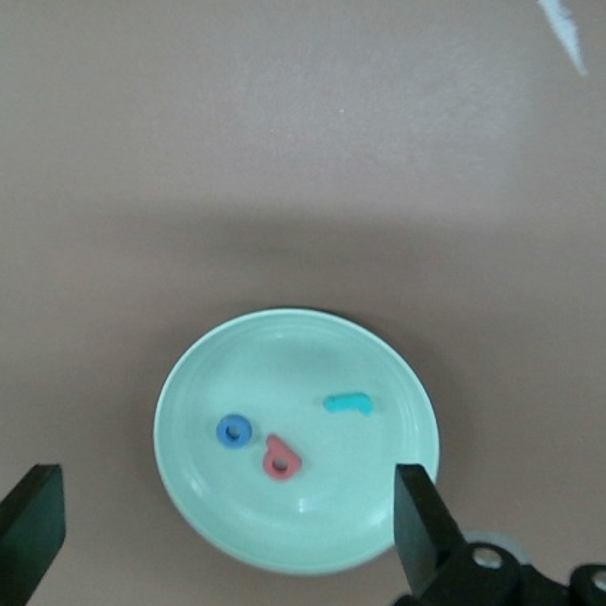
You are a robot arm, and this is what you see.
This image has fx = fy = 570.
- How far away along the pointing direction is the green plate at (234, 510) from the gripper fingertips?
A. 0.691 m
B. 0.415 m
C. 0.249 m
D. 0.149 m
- C
